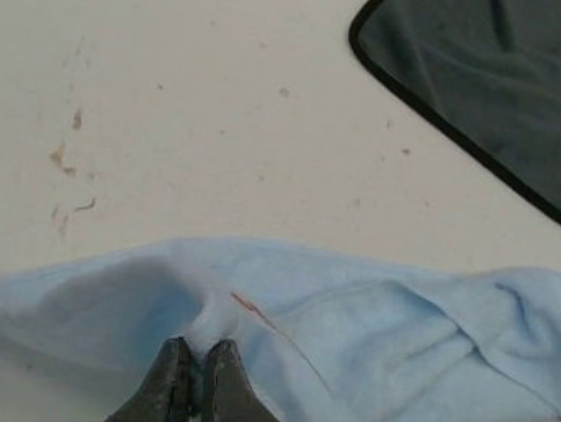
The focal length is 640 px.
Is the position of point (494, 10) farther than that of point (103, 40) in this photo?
Yes

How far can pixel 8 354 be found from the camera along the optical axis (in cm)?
35.5

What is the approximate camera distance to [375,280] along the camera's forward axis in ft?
1.445

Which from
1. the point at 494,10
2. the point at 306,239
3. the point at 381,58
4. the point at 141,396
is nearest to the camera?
the point at 141,396

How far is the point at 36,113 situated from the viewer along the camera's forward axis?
0.432 metres

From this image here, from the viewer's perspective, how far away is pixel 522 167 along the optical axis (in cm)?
54.5

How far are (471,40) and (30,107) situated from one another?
39.2 centimetres

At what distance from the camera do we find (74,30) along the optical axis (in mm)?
473

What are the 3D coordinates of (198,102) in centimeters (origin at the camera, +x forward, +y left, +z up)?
(47.8, 6.2, 8.1)

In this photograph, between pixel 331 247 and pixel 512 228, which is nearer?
pixel 331 247

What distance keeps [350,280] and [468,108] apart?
0.210 m

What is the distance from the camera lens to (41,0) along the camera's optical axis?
1.562ft

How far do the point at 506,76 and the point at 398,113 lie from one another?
12.6cm

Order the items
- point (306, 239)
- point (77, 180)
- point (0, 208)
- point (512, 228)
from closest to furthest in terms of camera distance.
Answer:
1. point (0, 208)
2. point (77, 180)
3. point (306, 239)
4. point (512, 228)

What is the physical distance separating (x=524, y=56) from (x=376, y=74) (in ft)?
0.526

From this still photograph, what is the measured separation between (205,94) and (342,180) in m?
0.122

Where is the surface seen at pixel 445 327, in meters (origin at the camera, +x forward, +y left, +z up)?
(0.430, -0.110, -0.078)

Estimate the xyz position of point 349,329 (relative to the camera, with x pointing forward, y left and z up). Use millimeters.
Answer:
(416, -44, -78)

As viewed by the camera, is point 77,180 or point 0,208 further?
point 77,180

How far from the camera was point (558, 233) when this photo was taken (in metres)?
0.530

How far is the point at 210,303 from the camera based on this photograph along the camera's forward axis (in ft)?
0.512

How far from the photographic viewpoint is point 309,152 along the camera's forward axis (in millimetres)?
489

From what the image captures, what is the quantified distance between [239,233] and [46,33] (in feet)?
0.676
